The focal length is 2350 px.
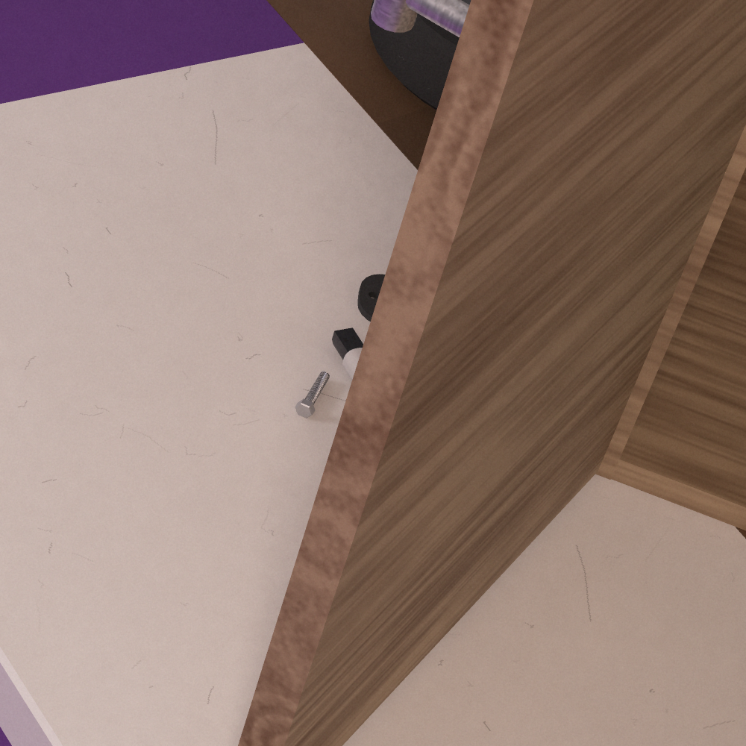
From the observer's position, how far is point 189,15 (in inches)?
85.58

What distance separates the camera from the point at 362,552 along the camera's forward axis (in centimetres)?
64.4

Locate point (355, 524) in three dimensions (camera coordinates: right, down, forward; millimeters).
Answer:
(-5, 40, 625)

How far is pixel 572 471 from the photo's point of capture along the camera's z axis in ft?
2.743

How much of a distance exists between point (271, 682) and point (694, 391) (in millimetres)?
292

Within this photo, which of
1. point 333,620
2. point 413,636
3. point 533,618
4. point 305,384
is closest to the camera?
point 333,620

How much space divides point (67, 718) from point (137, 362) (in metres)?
0.168

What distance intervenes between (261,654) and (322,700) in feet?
0.278

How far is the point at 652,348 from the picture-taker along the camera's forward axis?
837 mm

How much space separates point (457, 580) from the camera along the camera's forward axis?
0.771 m

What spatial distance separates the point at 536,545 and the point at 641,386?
0.226 feet

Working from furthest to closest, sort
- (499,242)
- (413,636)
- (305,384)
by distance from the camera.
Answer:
(305,384)
(413,636)
(499,242)

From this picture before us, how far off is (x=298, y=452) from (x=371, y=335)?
0.887 feet

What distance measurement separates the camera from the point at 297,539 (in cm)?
82.3

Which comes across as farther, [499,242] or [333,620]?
[333,620]

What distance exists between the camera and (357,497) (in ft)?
2.033

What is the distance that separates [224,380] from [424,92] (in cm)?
20.7

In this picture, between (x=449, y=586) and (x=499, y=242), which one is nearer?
(x=499, y=242)

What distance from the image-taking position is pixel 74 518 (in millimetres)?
806

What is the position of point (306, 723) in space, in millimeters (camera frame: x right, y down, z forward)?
(-20, 104, 699)

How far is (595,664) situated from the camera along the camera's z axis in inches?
32.00

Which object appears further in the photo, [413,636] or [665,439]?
[665,439]

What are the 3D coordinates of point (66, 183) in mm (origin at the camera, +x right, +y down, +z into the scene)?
(-122, -75, 932)
